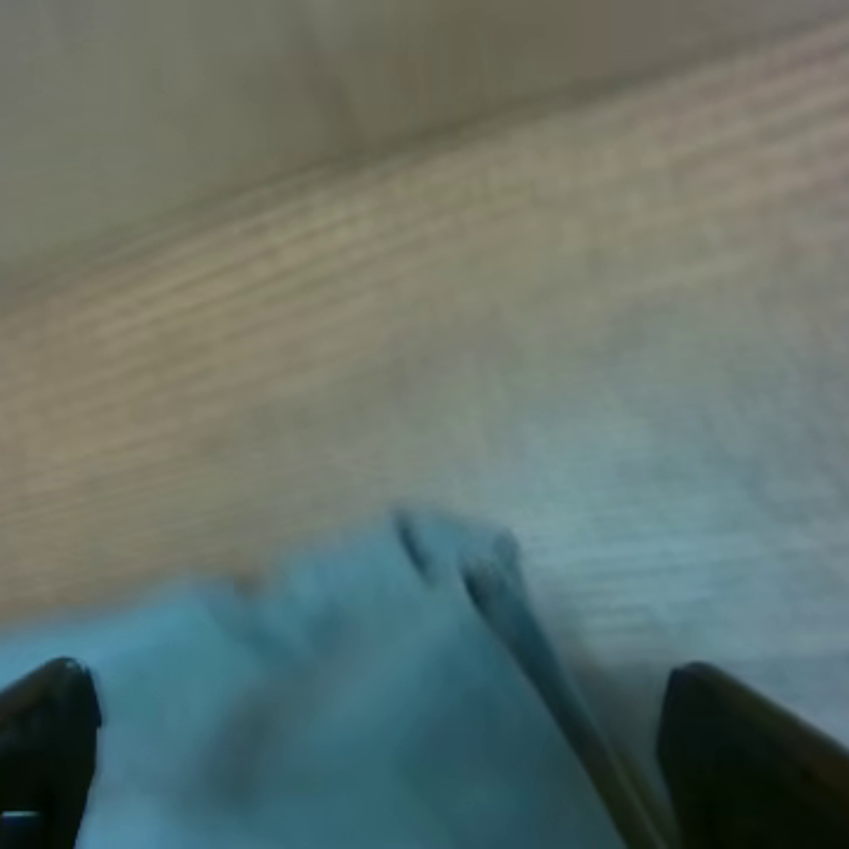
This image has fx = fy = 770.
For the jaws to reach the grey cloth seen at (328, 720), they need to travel 1.2 cm to the left, 6.7 cm down and 6.2 cm forward.
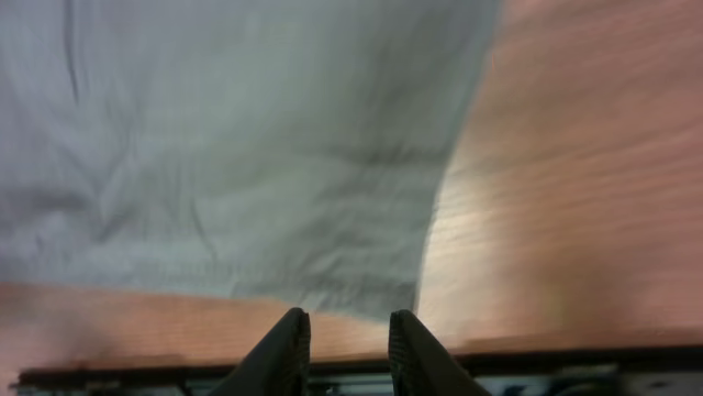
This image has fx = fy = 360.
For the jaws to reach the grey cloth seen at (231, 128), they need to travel 8.2 cm to the left, 1.2 cm up and 17.1 cm forward.
